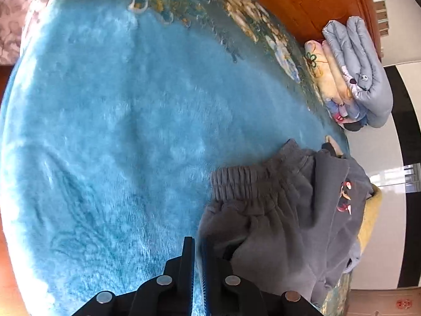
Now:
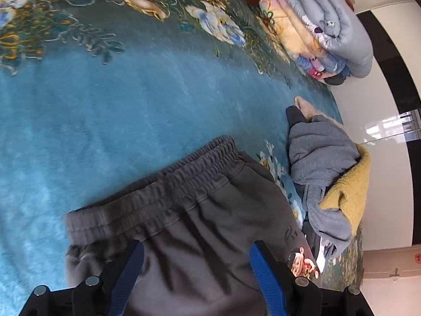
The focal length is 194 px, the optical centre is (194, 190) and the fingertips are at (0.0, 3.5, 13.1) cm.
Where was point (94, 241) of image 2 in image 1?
[238, 197]
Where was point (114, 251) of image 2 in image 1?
[258, 208]
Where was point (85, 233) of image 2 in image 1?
[234, 188]
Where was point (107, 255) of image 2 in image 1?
[251, 210]
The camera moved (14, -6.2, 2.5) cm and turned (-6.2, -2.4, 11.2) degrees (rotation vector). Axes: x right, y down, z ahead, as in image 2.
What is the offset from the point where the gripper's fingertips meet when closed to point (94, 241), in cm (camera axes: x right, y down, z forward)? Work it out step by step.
Same point in image 1: (238, 197)
Lens distortion: too large to triangulate
Depth by eye: about 15.2 cm
Right of the camera: about -8.9 cm
Down from the camera: about 4.5 cm
From the fingertips = (right, down, depth) - fingertips = (-8.9, 4.5, 15.2) - (0.0, 3.5, 13.1) = (-8.9, 1.0, 2.1) cm
Between the fingers? no
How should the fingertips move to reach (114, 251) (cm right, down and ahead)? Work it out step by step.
Same point in image 1: (258, 208)
Lens distortion: significant, but it mostly cancels in the depth
Corrected for the turn = (258, 208) rotated by (6.2, 2.4, -11.2) degrees = (267, 173)
Disparity in x = 267 - 114 = 153 px
Pixels from centre = 267 - 194 = 73 px
Depth = (focal length * move right - pixels from centre * move ahead) / disparity = (194 * 14 - 73 * 2.5) / 153 = (2716 - 182.5) / 153 = 2533.5 / 153 = 16.6 cm
Right of the camera: about -7.5 cm
Down from the camera: about 5.7 cm
From the fingertips = (right, down, depth) - fingertips = (-7.5, 5.7, 16.6) - (0.0, 3.5, 13.1) = (-7.5, 2.2, 3.5) cm
Between the fingers? no
